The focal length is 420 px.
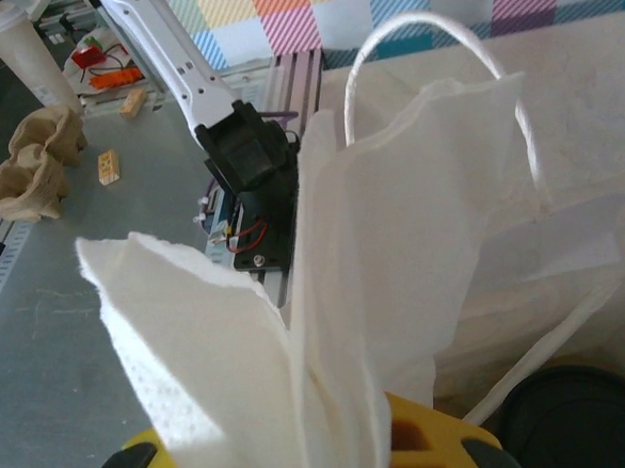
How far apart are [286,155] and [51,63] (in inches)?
22.44

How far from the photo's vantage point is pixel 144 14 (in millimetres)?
418

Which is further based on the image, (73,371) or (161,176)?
(161,176)

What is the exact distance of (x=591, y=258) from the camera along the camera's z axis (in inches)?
7.48

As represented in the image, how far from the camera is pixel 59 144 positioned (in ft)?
2.169

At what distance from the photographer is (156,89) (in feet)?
2.526

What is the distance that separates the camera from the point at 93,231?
61.4 centimetres

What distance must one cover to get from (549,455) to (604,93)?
458 millimetres

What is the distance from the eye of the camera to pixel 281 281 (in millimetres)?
484

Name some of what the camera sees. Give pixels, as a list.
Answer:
- bag [411,197]
- napkin [208,336]

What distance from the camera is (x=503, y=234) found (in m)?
0.176

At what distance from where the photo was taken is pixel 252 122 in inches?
16.94

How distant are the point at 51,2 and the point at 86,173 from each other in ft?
2.394

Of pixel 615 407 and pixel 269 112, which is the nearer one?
pixel 615 407

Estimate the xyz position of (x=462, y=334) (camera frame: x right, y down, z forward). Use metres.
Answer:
(0.080, 0.053, 0.224)

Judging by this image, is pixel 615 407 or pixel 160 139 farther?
pixel 160 139

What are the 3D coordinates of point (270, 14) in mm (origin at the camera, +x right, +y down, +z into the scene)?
(-67, -347, 663)

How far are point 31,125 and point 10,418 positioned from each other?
1.546 feet
